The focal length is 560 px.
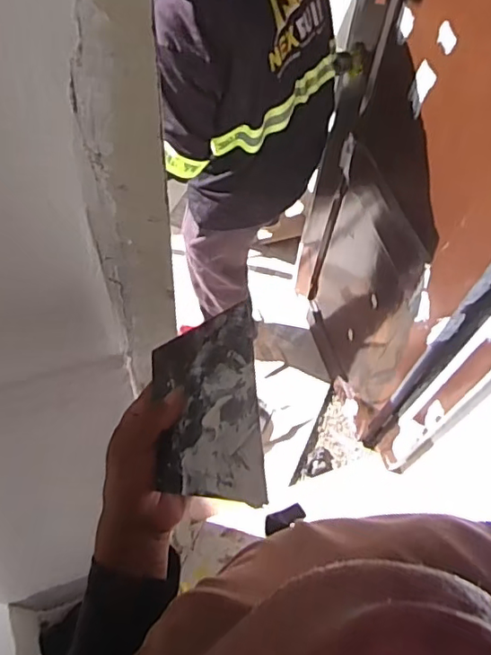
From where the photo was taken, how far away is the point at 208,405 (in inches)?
16.93

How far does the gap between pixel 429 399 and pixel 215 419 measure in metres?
1.12

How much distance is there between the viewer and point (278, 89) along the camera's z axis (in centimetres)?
98.9

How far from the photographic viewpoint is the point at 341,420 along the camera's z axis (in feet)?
6.42

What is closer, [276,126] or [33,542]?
[33,542]

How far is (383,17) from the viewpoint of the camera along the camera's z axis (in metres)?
1.10

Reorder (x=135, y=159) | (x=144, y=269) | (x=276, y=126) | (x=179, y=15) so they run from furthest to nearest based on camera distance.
(x=276, y=126), (x=179, y=15), (x=144, y=269), (x=135, y=159)

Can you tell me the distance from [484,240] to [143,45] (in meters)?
0.82

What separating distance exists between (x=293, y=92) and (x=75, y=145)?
0.83 metres

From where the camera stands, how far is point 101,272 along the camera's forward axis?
1.273 ft

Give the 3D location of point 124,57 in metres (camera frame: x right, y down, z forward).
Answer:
(-0.056, -0.125, 0.256)

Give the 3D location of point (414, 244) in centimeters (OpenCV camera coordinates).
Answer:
(39.8, -19.5, 131.8)

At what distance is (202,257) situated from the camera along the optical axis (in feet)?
4.70

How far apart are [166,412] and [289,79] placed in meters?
0.78

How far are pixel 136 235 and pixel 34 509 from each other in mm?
463

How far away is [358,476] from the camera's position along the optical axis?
1.86m

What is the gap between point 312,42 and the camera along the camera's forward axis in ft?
3.26

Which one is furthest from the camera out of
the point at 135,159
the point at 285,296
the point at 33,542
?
the point at 285,296

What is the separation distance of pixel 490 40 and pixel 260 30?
34.9 centimetres

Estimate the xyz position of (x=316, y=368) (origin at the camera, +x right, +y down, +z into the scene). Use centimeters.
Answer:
(26.2, 15.2, 206.1)

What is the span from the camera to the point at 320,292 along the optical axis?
85.59 inches

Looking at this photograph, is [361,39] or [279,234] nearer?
[361,39]

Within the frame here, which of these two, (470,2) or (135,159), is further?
(470,2)
